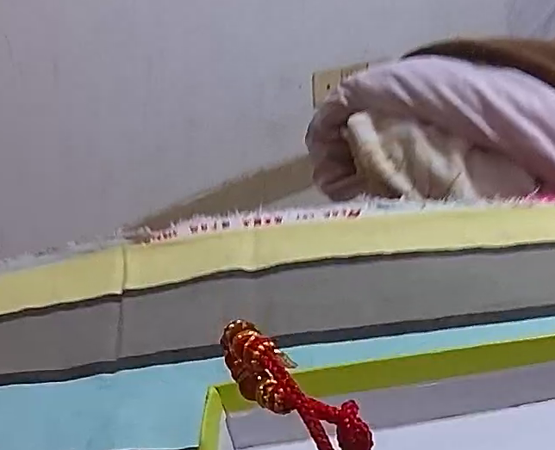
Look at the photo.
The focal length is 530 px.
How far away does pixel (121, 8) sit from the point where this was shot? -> I'd say 39.6 in.
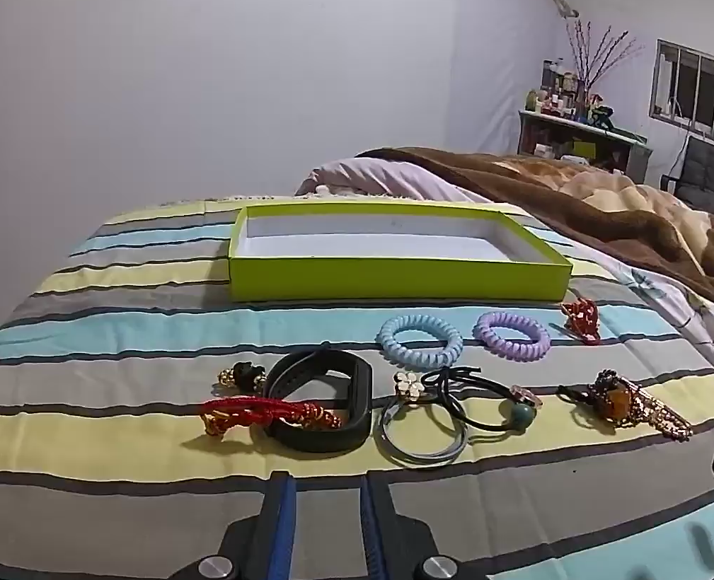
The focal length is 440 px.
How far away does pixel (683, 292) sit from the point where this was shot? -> I'd say 20.8 in.
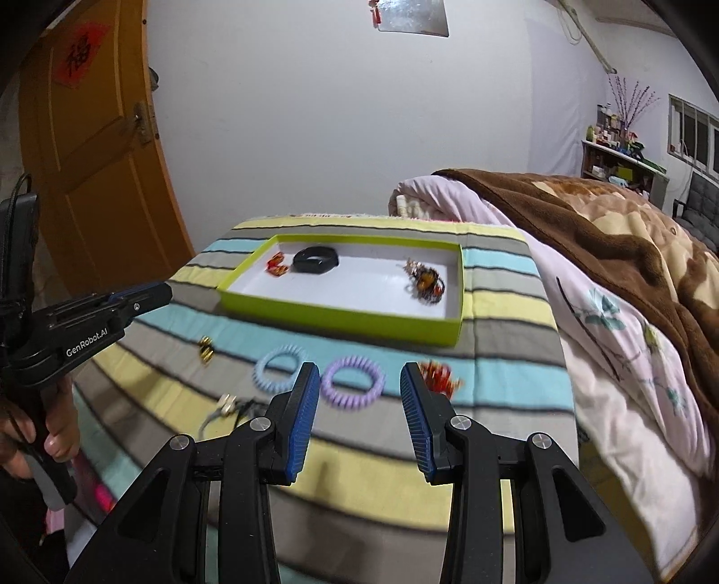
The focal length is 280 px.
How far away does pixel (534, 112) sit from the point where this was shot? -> I'd say 47.8 in.
